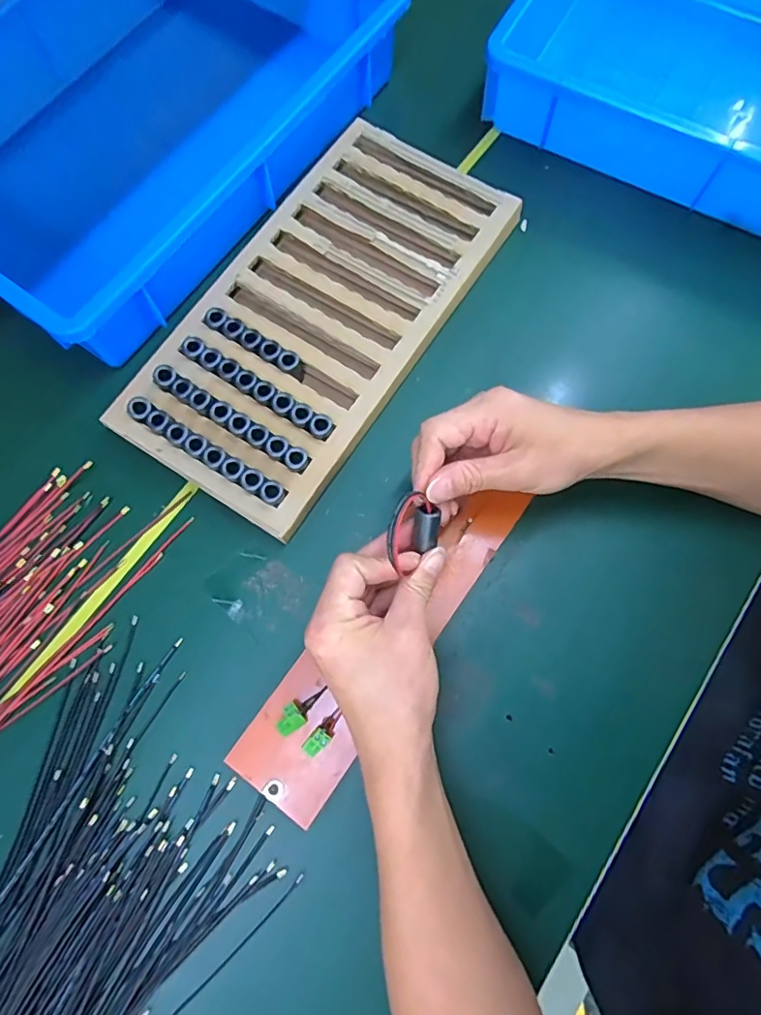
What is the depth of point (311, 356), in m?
0.44
